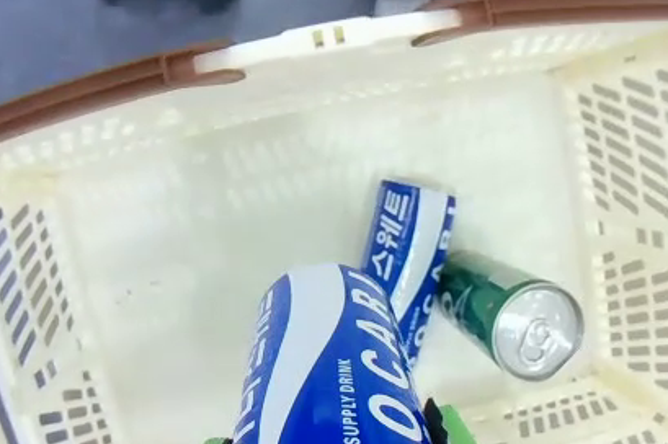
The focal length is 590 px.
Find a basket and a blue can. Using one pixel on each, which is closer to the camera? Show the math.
Basket: at (82, 244), depth ≈ 39.4 cm
Blue can: at (412, 227), depth ≈ 34.8 cm
Comparison: 34.8 < 39.4
Closer to the camera: blue can
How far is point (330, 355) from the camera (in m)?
0.148
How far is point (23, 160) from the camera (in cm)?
28.2
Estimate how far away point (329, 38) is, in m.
0.193
